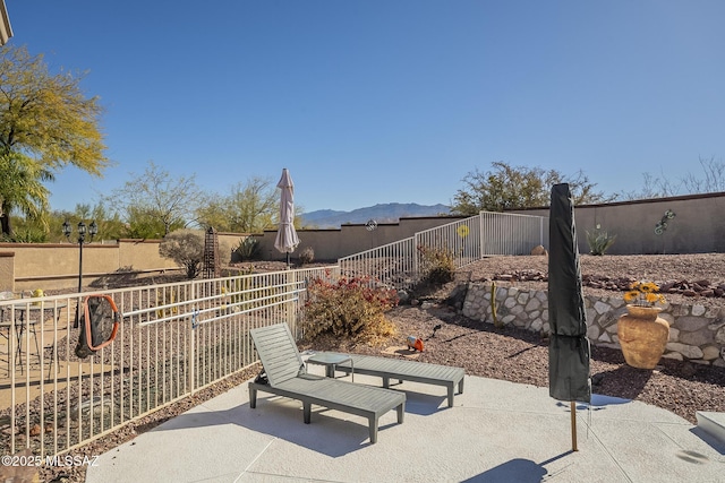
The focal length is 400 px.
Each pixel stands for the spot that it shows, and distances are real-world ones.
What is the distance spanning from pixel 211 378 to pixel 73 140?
20355 millimetres

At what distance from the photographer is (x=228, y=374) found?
504 centimetres

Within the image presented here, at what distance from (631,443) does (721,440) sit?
0.77 m

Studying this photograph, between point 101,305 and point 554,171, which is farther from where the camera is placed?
point 554,171

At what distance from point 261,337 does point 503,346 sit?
164 inches

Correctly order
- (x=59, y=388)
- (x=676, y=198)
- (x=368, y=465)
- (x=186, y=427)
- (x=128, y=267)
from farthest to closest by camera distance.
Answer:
1. (x=128, y=267)
2. (x=676, y=198)
3. (x=59, y=388)
4. (x=186, y=427)
5. (x=368, y=465)

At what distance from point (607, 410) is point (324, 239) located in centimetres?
1575

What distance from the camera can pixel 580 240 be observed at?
12711 millimetres

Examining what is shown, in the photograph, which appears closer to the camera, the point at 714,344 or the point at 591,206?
the point at 714,344

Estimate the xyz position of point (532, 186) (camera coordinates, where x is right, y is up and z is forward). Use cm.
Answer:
(834, 272, 1938)

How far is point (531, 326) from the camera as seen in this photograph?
7465 mm

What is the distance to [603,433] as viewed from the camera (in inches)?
137

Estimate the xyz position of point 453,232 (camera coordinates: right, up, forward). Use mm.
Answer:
(2609, 259, 11328)

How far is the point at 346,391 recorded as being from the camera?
3.75m

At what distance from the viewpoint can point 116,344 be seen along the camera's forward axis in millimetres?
7359

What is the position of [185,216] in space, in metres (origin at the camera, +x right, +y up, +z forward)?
(-12.20, 1.72, 27.25)

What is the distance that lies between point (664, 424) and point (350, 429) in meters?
2.91

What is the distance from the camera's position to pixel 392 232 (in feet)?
55.1

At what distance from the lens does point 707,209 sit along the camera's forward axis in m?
10.7

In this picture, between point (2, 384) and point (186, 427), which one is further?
point (2, 384)

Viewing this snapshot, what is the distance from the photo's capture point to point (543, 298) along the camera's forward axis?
755 cm

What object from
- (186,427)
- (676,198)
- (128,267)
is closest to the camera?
(186,427)

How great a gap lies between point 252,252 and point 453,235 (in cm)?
1242
